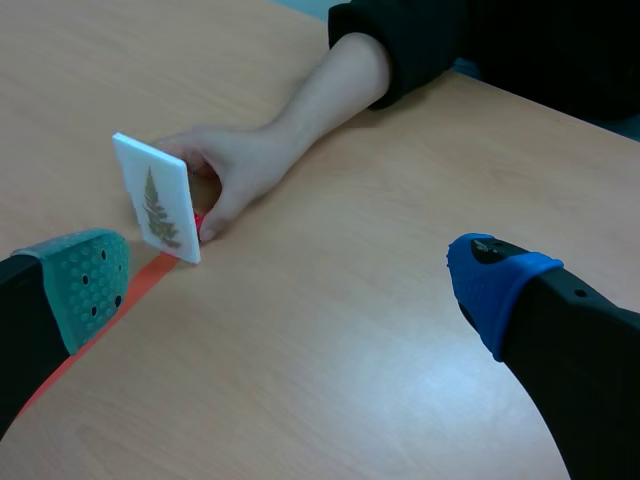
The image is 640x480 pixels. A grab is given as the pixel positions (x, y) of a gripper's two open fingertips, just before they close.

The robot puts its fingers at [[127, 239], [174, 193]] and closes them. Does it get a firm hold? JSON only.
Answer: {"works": false, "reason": "finger_hits_object"}

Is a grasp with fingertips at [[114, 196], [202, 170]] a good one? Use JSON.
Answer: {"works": true}

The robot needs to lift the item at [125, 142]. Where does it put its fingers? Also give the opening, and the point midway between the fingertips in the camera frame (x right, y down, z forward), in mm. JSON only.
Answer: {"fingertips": [[113, 164], [197, 205]], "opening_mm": 79, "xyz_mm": [-127, -40, 288]}

